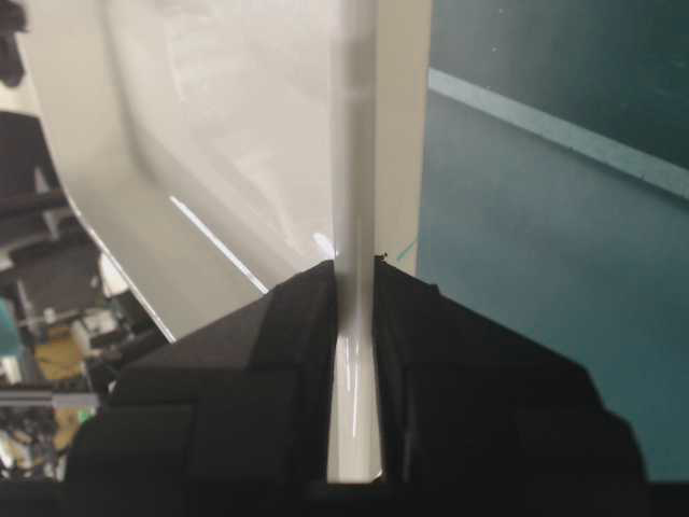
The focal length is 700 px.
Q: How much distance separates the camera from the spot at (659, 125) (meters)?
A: 0.300 m.
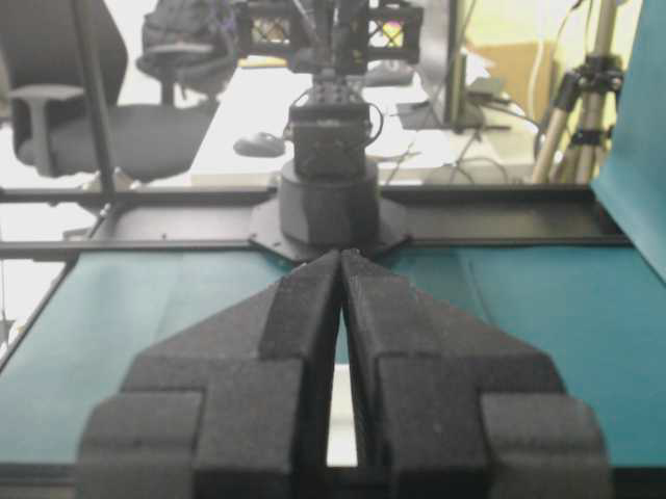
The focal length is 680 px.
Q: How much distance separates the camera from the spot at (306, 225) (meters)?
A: 0.793 m.
